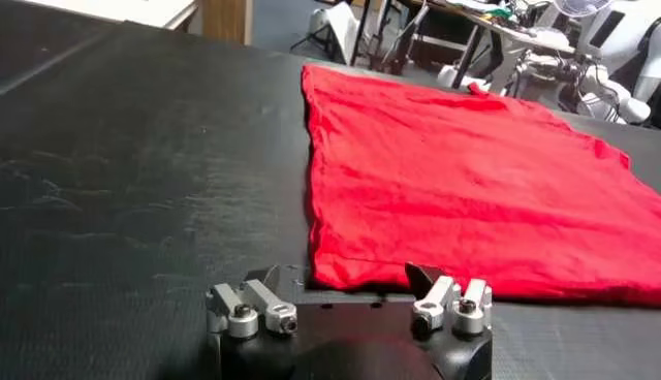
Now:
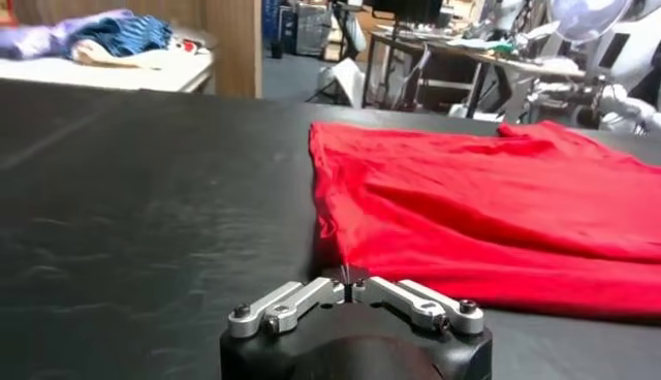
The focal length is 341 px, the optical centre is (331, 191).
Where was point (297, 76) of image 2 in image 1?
[288, 15]
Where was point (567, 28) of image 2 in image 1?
[565, 1]
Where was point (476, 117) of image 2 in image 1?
[464, 81]
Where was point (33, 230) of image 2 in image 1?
[34, 163]
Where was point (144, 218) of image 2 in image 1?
[139, 160]
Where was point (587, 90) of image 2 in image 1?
[572, 67]
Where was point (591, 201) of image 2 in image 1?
[543, 180]
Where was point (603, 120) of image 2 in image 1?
[582, 99]
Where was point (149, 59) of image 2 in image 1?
out of view
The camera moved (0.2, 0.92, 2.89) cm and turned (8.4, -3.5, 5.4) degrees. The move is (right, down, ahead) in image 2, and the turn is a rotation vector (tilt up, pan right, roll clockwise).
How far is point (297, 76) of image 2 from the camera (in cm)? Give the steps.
In image 1: (288, 15)
Lens distortion: small
With the camera's turn undone = (288, 15) rotated by (-8.4, 3.5, -5.4) degrees = (298, 79)
Parallax in y = 79 - 76 = 3 px, too small to triangulate
Depth by eye ≈ 452.4 cm
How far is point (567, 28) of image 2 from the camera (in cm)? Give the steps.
In image 1: (565, 1)
Lens distortion: small
With the camera's turn undone = (565, 1) rotated by (-8.4, 3.5, -5.4) degrees = (562, 35)
Parallax in y = 35 - 28 = 7 px, too small to triangulate
Depth by eye ≈ 144.0 cm
